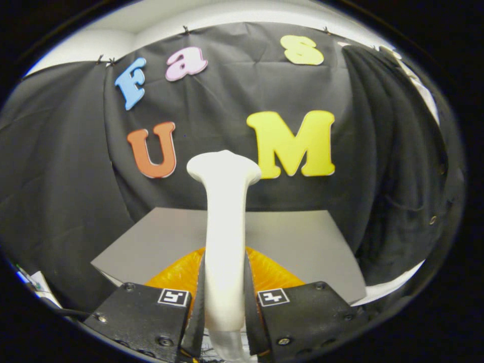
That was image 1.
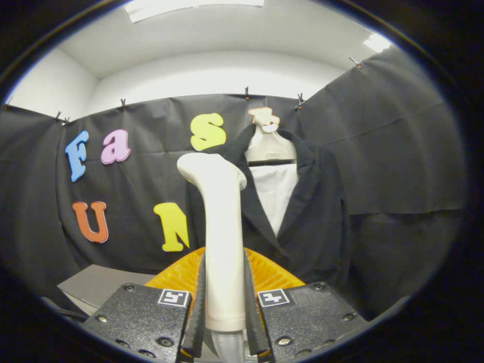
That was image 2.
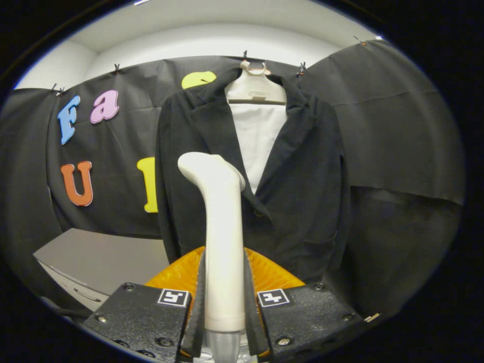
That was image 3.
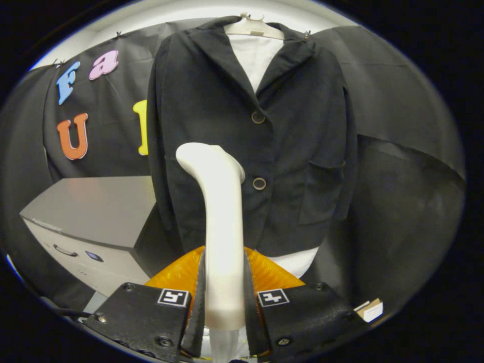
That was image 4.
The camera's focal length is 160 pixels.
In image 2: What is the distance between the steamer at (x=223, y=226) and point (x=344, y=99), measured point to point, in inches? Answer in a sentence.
distance from the steamer at (x=223, y=226) to point (x=344, y=99) is roughly 32.6 in
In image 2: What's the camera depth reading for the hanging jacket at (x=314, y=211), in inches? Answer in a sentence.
The depth at the hanging jacket at (x=314, y=211) is 13.8 in.
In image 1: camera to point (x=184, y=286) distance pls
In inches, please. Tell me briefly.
The camera sees point (x=184, y=286) at a depth of 2.9 in.
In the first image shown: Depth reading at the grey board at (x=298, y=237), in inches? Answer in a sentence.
The grey board at (x=298, y=237) is at a depth of 12.1 in.
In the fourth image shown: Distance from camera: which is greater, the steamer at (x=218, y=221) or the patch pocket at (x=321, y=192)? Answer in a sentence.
Given the steamer at (x=218, y=221) and the patch pocket at (x=321, y=192), the farther one from the lens is the patch pocket.
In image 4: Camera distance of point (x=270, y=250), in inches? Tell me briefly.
Point (x=270, y=250) has a depth from the camera of 12.4 in.
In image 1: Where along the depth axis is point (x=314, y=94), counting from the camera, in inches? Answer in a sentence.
The estimated depth of point (x=314, y=94) from the camera is 21.1 in.
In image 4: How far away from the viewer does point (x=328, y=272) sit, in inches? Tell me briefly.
Along the camera's viewing axis, point (x=328, y=272) is 28.4 in out.
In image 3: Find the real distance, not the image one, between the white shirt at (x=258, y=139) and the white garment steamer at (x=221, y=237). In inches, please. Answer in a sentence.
Between the white shirt at (x=258, y=139) and the white garment steamer at (x=221, y=237), the distance is 8.8 in.
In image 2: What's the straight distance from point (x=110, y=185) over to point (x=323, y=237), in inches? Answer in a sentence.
Measured in 3D, the distance from point (x=110, y=185) to point (x=323, y=237) is 38.2 in.
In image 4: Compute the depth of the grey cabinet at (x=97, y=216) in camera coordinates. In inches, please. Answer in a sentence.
Measured from the camera, the grey cabinet at (x=97, y=216) is 9.2 in away.
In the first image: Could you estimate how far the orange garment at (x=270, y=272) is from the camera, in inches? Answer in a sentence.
The distance from the camera to the orange garment at (x=270, y=272) comes out to 3.7 in.
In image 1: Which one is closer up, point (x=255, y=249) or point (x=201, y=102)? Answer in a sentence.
Measured from the camera, the closer of point (x=255, y=249) and point (x=201, y=102) is point (x=255, y=249).
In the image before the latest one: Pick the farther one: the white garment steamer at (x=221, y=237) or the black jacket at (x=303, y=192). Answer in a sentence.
For the white garment steamer at (x=221, y=237) versus the black jacket at (x=303, y=192), the deeper object is the black jacket.
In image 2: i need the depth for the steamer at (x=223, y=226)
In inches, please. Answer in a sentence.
The steamer at (x=223, y=226) lies at roughly 4.7 in from the camera.
